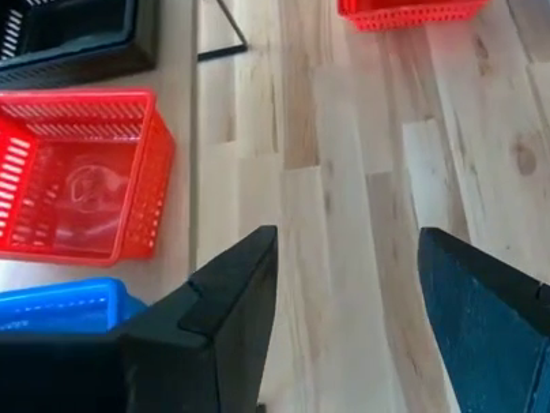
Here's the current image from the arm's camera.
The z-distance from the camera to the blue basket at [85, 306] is 26.8 cm.
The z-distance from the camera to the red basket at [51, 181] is 34.2 cm.
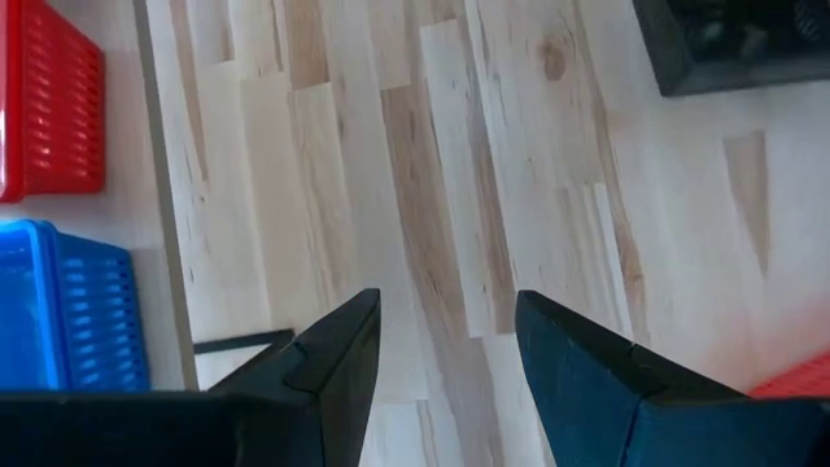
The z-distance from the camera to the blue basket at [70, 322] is 19.3 cm.
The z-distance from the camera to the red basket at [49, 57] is 21.5 cm.
